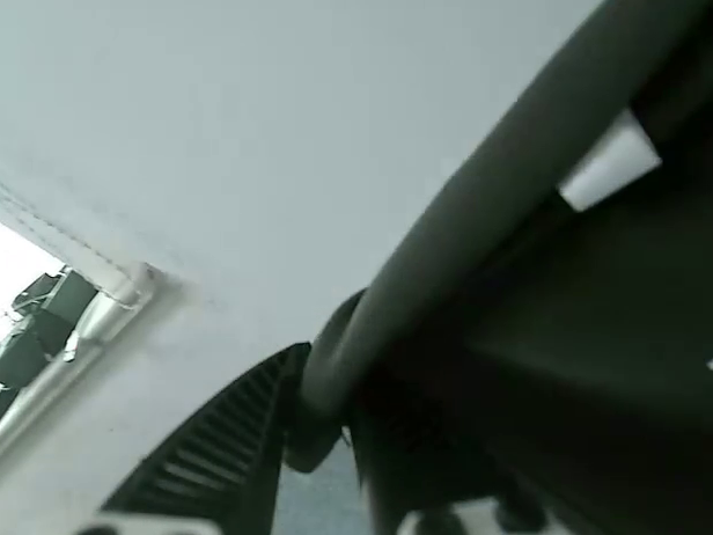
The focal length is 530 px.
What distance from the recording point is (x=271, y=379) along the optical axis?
117 mm

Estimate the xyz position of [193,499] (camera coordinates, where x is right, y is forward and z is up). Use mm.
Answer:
(-26, 83, -36)

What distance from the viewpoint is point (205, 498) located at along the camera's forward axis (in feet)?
0.273

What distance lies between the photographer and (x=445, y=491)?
0.084 metres

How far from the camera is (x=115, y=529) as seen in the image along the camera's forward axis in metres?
0.072

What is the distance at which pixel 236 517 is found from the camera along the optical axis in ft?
0.267

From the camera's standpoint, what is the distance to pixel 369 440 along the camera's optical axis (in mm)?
104

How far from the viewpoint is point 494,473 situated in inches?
3.41

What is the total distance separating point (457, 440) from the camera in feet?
0.316

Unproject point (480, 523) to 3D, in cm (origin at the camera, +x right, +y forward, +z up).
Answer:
(1.7, 7.5, -3.6)

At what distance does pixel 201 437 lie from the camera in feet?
0.315
